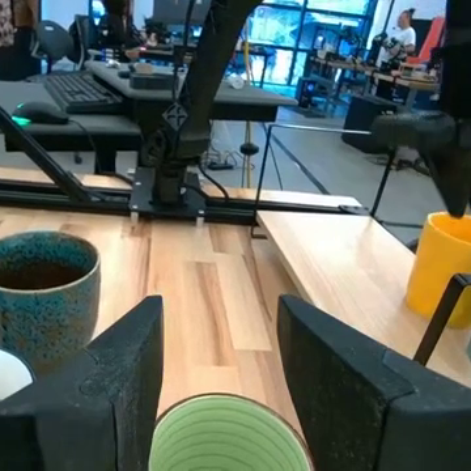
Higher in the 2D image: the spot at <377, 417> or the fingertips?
the fingertips
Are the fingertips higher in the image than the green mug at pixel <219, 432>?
yes
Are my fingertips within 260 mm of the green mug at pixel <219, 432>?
yes
